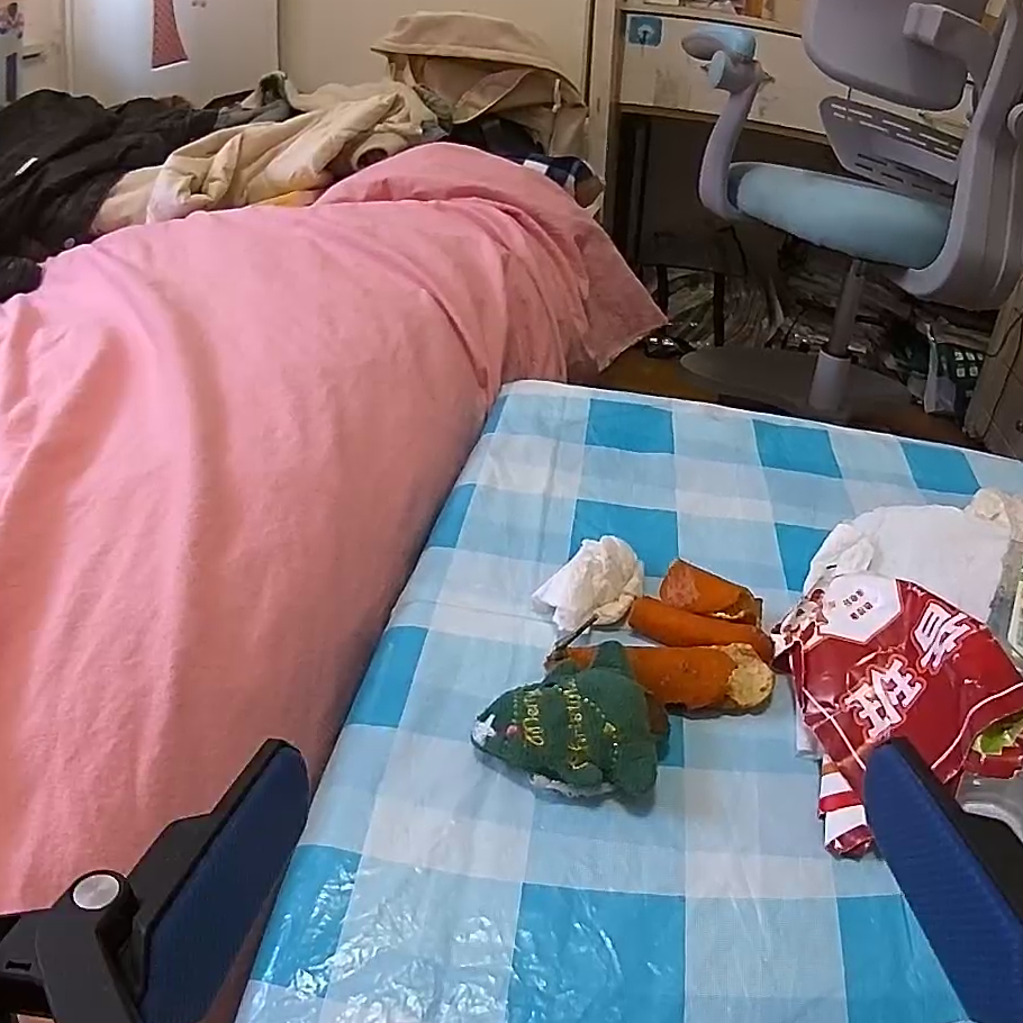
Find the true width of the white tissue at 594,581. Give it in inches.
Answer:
It's about 1.4in across.
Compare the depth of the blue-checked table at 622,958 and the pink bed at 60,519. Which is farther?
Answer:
the pink bed
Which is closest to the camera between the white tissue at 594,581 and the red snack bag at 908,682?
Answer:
The red snack bag is the nearer one.
